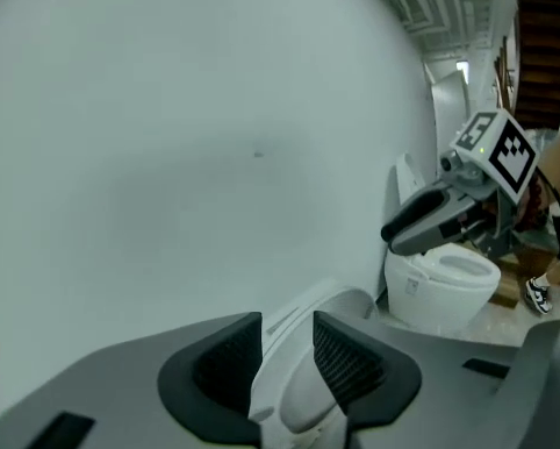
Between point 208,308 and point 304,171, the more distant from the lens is point 304,171.
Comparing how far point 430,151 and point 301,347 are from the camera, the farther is point 430,151.
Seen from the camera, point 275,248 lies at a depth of 45.9 cm.
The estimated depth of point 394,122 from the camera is 86.9 cm.
